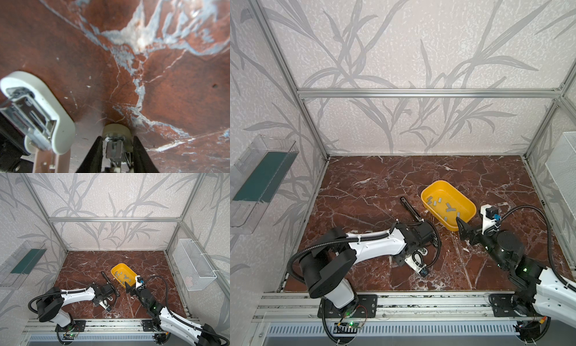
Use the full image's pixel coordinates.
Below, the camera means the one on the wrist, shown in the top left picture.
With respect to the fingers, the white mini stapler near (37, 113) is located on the left.
